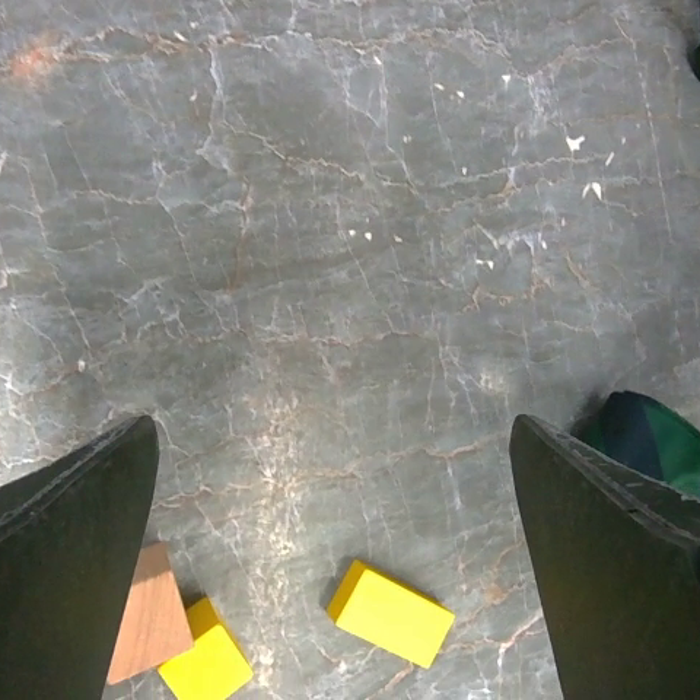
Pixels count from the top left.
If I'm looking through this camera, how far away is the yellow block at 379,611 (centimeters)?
About 26 cm
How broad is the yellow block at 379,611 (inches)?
About 1 in
